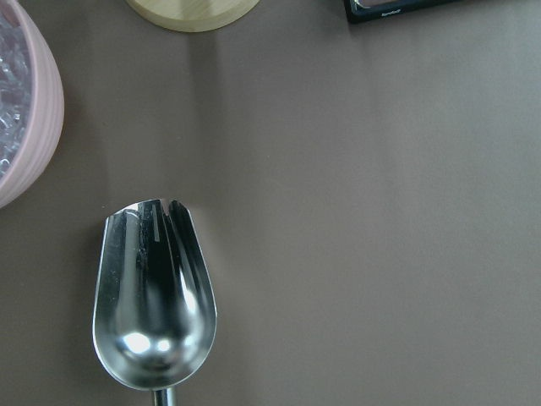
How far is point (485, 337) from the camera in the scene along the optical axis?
0.332 metres

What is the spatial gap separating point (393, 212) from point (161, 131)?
212mm

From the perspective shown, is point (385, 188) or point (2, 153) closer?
point (2, 153)

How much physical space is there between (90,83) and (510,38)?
36.3 centimetres

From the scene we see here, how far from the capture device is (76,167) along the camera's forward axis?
13.47 inches

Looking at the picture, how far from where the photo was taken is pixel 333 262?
13.21 inches

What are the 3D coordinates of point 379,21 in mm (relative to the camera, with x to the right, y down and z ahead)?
(92, -154, 334)

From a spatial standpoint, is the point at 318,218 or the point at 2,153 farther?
the point at 318,218

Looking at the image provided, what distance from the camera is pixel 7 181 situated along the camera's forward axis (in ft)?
0.813

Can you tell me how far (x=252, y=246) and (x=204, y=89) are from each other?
0.143 m

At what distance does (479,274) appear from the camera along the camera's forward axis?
332 millimetres

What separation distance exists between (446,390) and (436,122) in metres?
0.229

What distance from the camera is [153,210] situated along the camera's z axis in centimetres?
32.8

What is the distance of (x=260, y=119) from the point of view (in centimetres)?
33.7

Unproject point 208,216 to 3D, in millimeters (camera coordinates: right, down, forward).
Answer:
(-55, 13, 339)

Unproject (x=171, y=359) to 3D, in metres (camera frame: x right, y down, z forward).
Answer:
(-0.079, 0.124, 0.307)

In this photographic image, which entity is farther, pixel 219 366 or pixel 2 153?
pixel 219 366

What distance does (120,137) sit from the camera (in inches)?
13.42

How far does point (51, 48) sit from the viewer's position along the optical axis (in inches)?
13.51

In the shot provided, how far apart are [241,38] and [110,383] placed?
12.65 inches

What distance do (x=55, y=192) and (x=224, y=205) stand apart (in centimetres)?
14.9
